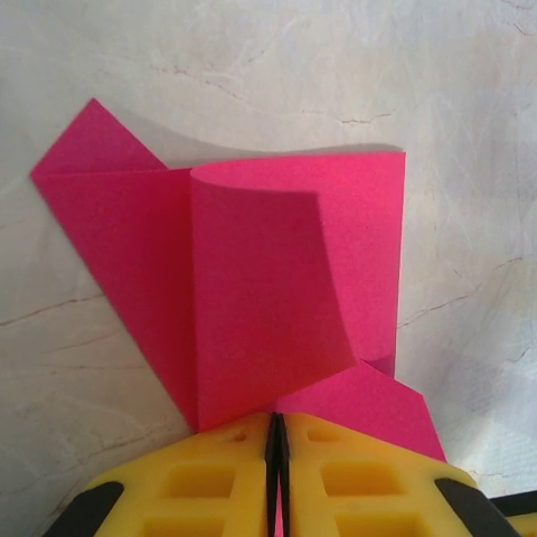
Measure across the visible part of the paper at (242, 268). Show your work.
Real size ≈ 4.9 cm
Edge pixels: (224, 420), (255, 159)
Size in the image = √((255 - 224)² + (420 - 159)²) = 263 px
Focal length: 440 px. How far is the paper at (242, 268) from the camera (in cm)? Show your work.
Depth = focal length × real size / size in the image = 440 × 4.9 / 263 = 8.2 cm
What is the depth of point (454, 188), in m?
0.13
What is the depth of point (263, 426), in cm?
8.1
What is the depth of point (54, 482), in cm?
6.5
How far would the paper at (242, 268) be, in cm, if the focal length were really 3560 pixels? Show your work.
Depth = focal length × real size / size in the image = 3560 × 4.9 / 263 = 66.3 cm
